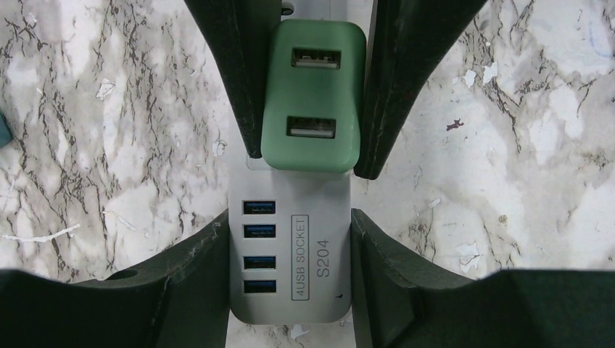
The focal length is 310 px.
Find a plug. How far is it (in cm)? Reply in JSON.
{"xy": [312, 94], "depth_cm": 8.0}
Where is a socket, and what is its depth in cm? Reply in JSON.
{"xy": [290, 279], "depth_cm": 12.2}
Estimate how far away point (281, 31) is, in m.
0.081
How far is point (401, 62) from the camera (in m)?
0.063
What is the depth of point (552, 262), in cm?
15.7
